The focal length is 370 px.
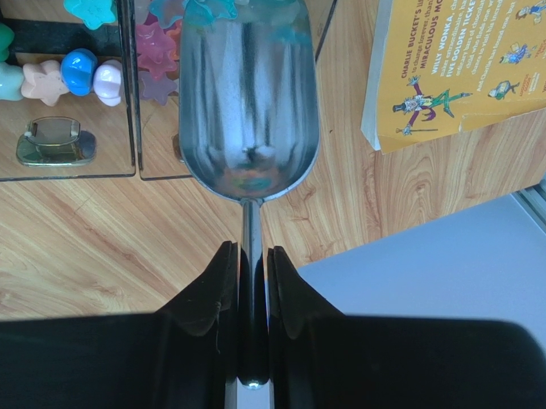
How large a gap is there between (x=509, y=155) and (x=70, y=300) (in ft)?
1.590

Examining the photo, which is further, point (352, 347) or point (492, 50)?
point (492, 50)

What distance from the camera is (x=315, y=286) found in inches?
19.17

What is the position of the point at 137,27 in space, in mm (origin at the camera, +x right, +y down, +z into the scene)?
(-65, -86, 173)

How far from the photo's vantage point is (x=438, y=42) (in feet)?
0.748

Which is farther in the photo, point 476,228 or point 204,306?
point 476,228

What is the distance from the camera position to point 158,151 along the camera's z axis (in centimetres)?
25.8

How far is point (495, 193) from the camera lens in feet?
1.446

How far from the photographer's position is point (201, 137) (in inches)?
4.74

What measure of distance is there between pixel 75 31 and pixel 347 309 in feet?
1.358

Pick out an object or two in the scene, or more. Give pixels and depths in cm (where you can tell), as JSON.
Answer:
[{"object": "clear compartment box", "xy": [128, 102]}, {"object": "metal scoop", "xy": [248, 94], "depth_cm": 11.9}, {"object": "candies", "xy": [79, 72], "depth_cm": 17.8}]

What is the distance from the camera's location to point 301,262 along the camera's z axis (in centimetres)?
45.2

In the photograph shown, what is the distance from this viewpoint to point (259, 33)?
11.6 centimetres

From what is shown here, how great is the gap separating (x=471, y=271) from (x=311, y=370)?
1.686 ft

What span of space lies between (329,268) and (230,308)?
42.8 centimetres

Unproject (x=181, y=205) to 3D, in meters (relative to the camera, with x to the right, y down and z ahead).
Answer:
(-0.078, 0.001, 0.311)

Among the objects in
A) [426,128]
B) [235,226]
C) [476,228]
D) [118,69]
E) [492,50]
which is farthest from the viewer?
[476,228]

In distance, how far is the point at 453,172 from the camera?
0.381 meters
